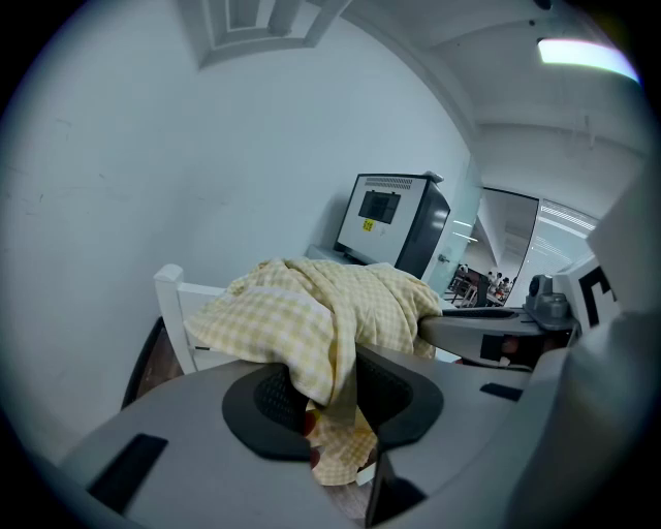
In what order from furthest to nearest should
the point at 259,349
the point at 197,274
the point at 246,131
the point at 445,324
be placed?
the point at 197,274, the point at 246,131, the point at 445,324, the point at 259,349

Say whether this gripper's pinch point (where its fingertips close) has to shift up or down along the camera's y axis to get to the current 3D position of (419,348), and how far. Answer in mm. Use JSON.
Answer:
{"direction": "down", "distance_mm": 27}

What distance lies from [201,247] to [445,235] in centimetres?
220.8

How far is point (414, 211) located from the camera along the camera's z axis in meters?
0.545

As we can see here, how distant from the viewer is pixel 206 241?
2.307 feet

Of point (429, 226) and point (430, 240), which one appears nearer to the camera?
point (429, 226)

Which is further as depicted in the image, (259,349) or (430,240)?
(430,240)

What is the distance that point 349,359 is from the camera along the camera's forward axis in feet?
0.277

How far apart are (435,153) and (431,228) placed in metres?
1.128

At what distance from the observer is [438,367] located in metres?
0.060

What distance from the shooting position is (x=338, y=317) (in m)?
0.093

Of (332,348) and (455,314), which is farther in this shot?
(455,314)

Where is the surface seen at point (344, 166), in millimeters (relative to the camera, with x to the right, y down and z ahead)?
(94, -619, 864)

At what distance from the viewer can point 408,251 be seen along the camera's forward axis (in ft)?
1.958

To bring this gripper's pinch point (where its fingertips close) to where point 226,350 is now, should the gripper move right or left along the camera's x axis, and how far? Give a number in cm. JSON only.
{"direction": "left", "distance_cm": 6.4}

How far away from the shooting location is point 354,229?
0.791 metres

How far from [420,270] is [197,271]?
4.060ft

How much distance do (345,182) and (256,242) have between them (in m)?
0.652

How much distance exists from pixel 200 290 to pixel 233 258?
30.54 inches

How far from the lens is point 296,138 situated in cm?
69.4

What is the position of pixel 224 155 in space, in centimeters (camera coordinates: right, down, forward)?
(-51.5, -55.0, 58.6)

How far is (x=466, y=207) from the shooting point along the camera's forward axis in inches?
62.61

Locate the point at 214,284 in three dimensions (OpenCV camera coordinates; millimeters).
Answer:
(-683, 106, 804)

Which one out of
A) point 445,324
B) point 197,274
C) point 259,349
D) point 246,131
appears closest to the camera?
point 259,349

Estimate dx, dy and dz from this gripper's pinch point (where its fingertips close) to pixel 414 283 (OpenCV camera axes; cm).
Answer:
(7.4, -3.7, 2.8)

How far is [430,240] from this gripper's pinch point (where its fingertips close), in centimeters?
77.3

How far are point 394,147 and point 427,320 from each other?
1292 millimetres
